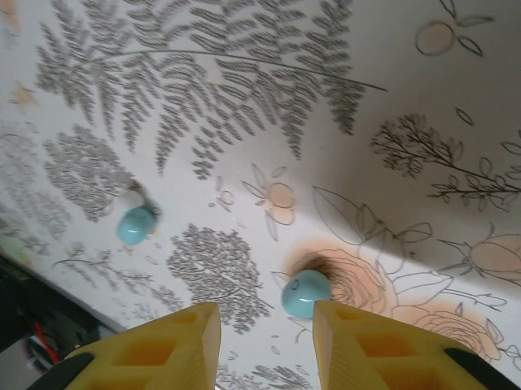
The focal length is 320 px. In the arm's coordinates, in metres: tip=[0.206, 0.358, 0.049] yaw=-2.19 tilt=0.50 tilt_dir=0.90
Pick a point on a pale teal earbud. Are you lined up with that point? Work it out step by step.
Pale teal earbud: pixel (308, 288)
Where the gripper would land: (311, 252)
Offset right in the picture ≈ 0.003 m
Offset up in the picture ≈ -0.008 m
Picture right, in the arm's axes = (cos(yaw), sin(yaw)) = (cos(-2.19), sin(-2.19)) = (-0.580, -0.814)
Picture up, in the arm's axes = (-sin(yaw), cos(yaw)) = (0.814, -0.580)
Move = offset right × picture right + offset up × picture up = 0.003 × (-0.580, -0.814) + (-0.008) × (0.814, -0.580) = (-0.008, 0.002) m
Target = tip + move = (0.206, 0.358) + (-0.008, 0.002) = (0.198, 0.360) m
Distance to move = √((-0.008)² + 0.002²) = 0.008 m
Lined up (within 0.02 m)? 0.008 < 0.02, so yes
